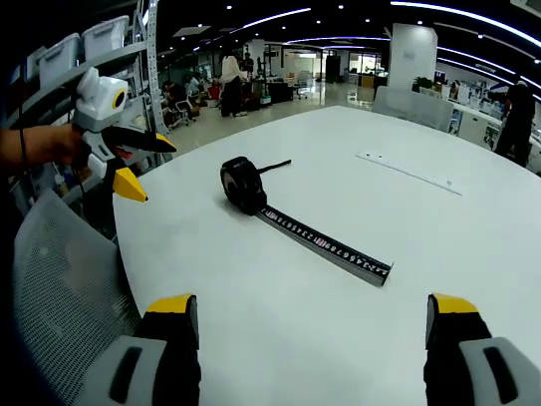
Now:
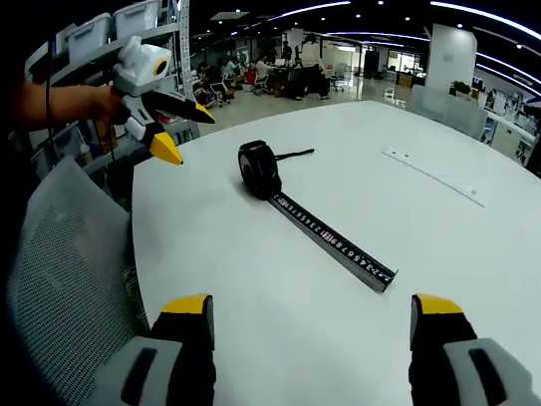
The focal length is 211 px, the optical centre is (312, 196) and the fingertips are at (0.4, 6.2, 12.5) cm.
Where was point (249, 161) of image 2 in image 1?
[233, 178]
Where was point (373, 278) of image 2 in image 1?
[370, 274]
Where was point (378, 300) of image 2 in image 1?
[376, 294]
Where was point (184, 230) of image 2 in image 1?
[173, 253]
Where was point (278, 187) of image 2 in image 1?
[264, 200]
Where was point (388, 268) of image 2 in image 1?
[383, 263]
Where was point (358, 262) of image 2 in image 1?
[354, 262]
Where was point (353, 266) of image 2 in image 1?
[349, 266]
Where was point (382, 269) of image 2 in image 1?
[378, 264]
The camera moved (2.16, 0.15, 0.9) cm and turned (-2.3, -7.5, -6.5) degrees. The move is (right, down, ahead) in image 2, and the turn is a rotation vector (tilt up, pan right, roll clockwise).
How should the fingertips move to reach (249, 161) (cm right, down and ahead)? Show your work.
In image 1: (233, 178)
Lens distortion: too large to triangulate
Depth ≈ 33.0 cm
Right of the camera ≈ -10.3 cm
Down from the camera ≈ -5.8 cm
Offset = (right, down, depth) − fingertips = (-10.3, -5.8, 33.0) − (0.4, 6.2, 12.5) = (-10.7, -12.0, 20.5) cm
Is that point where the fingertips would close? no
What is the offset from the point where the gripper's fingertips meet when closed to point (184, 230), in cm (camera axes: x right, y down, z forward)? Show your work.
In image 1: (173, 253)
Lens distortion: too large to triangulate
Depth ≈ 28.8 cm
Right of the camera ≈ -20.3 cm
Down from the camera ≈ 5.4 cm
Offset = (right, down, depth) − fingertips = (-20.3, 5.4, 28.8) − (0.4, 6.2, 12.5) = (-20.7, -0.8, 16.3) cm
Is that point where the fingertips would close? no
